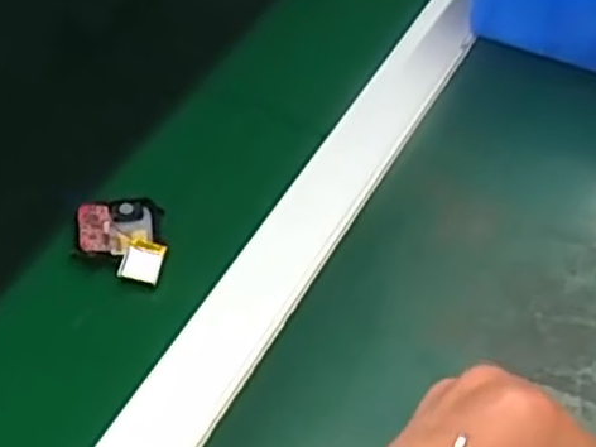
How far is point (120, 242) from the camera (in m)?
0.47
